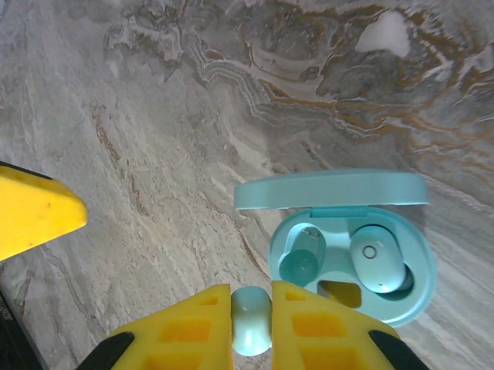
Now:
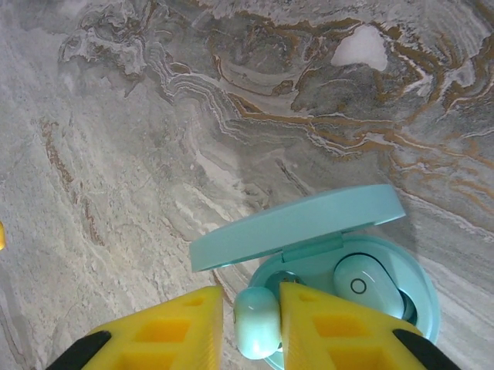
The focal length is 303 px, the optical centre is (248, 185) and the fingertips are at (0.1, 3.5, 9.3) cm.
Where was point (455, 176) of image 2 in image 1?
[466, 157]
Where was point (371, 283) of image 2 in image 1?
[381, 251]
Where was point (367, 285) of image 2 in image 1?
[377, 252]
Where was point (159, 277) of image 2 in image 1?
[197, 244]
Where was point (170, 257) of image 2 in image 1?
[207, 227]
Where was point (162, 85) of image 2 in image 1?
[198, 71]
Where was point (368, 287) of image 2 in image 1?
[378, 254]
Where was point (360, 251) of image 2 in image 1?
[375, 224]
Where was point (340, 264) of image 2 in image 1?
[357, 231]
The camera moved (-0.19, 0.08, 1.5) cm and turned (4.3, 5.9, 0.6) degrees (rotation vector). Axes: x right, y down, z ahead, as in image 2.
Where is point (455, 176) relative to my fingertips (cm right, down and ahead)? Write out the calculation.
Same point in image 1: (466, 157)
Lens distortion: small
Corrected for the turn = (466, 157) rotated by (-4.3, -5.9, -0.6) degrees = (421, 179)
Disparity in x = 421 - 455 = -34 px
Pixels from centre = 421 - 248 = 173 px
Depth = (focal length · move right - pixels from centre · move ahead) / disparity = (303 · (-0.19) - 173 · 1.5) / (-34) = (-57.57 - 259.5) / (-34) = -317.07 / (-34) = 9.3 cm
Right of the camera = (x - centre x) · depth / focal length = (455 - 248) · 9.3 / 303 = 6.4 cm
Down from the camera = (y - centre y) · depth / focal length = (176 - 185) · 9.3 / 303 = -0.3 cm
From the fingertips = (right, down, depth) - fingertips = (6.4, -0.3, 9.3) - (0.1, 3.5, 9.3) = (6.3, -3.8, 0.0) cm
Between the fingers? no
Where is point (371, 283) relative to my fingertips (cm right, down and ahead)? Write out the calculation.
Same point in image 1: (381, 251)
Lens distortion: small
Corrected for the turn = (381, 251) rotated by (-4.3, -5.9, -0.6) degrees = (348, 271)
Disparity in x = 348 - 371 = -23 px
Pixels from centre = 348 - 248 = 100 px
Depth = (focal length · move right - pixels from centre · move ahead) / disparity = (303 · (-0.19) - 100 · 1.5) / (-23) = (-57.57 - 150) / (-23) = -207.57 / (-23) = 9.0 cm
Right of the camera = (x - centre x) · depth / focal length = (371 - 248) · 9.0 / 303 = 3.7 cm
Down from the camera = (y - centre y) · depth / focal length = (283 - 185) · 9.0 / 303 = 2.9 cm
From the fingertips = (right, down, depth) - fingertips = (3.7, 2.9, 9.0) - (0.1, 3.5, 9.3) = (3.6, -0.6, -0.3) cm
Between the fingers? maybe
